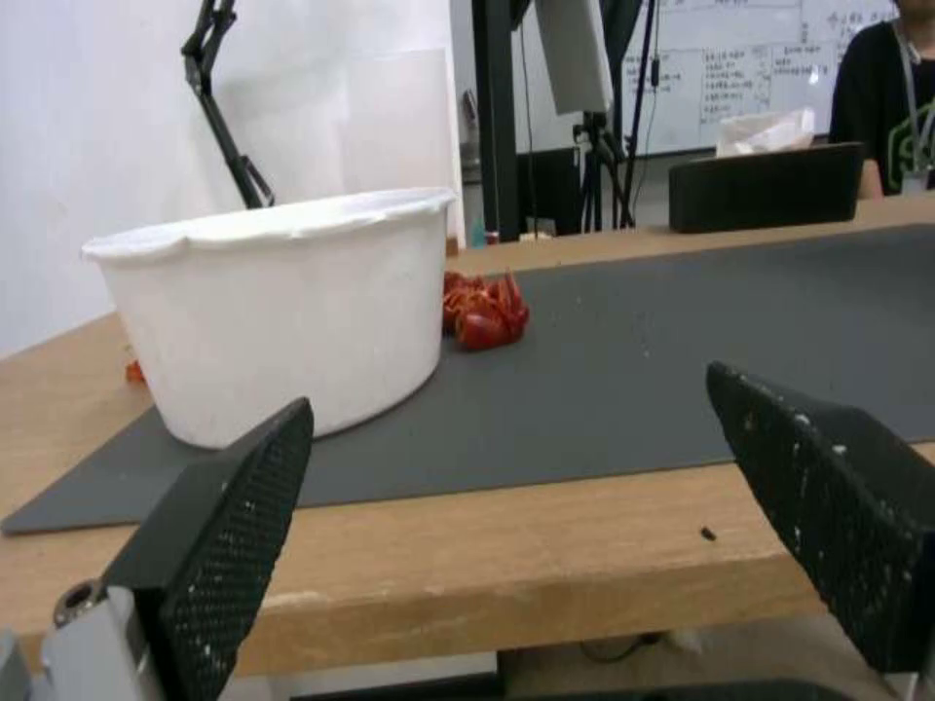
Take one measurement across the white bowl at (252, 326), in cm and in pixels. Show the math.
Physical size: about 17.6 cm
Edge pixels: (132, 345), (441, 298)
Apparent size = sqrt((441 - 132)^2 + (345 - 298)^2) = 313 px
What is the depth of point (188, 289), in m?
0.225
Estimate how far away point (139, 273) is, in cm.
22.7
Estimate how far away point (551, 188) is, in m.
2.646
